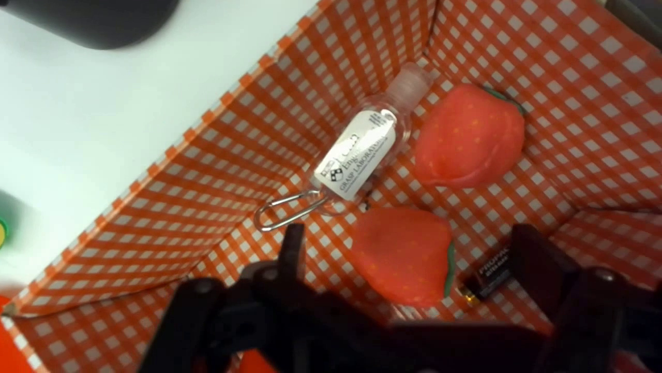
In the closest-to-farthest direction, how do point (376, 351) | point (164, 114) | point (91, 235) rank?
point (376, 351) < point (91, 235) < point (164, 114)

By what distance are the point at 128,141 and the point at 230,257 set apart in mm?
115

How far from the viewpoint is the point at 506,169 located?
187mm

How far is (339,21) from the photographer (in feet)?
0.50

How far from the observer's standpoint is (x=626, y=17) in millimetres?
130

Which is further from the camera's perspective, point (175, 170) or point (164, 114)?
point (164, 114)

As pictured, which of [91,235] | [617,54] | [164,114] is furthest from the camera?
[164,114]

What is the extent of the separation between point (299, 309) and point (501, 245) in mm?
163

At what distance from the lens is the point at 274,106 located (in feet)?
0.55

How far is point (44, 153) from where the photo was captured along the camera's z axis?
0.915 ft

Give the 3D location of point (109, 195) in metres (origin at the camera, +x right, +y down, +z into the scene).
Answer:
(-0.158, 0.006, 0.270)

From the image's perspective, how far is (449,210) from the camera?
0.22 m

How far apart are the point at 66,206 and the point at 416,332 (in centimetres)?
28.1

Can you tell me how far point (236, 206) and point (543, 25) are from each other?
0.17m

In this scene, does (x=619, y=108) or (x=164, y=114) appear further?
(x=164, y=114)

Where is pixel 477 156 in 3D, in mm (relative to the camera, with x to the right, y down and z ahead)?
(66, -14, 174)

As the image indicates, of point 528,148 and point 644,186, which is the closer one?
point 644,186

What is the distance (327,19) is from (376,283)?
0.12 m

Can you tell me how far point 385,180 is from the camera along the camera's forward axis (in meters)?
0.23

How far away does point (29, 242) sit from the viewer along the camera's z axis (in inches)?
10.87

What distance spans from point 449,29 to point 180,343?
7.27 inches

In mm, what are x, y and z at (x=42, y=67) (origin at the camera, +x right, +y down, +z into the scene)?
(-214, -89, 281)

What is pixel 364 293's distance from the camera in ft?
0.74
